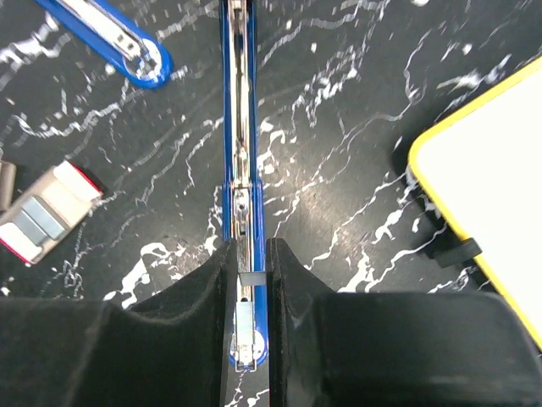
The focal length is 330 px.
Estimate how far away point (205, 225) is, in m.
0.269
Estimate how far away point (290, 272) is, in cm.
9.8
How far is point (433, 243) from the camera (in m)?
0.275
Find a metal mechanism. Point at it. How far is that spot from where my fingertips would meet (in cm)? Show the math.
Where the fingertips would meet: pixel (253, 244), depth ≈ 14.9 cm
Metal mechanism: pixel (241, 203), depth ≈ 24.4 cm
Ahead = object depth - fingertip depth = 24.4 - 14.9 = 9.5 cm
Right of the fingertips ≈ -1.4 cm
Down from the fingertips ≈ -1.9 cm
Total distance = √(ahead² + right² + down²) = √(9.5² + (-1.4)² + (-1.9)²) = 9.8 cm
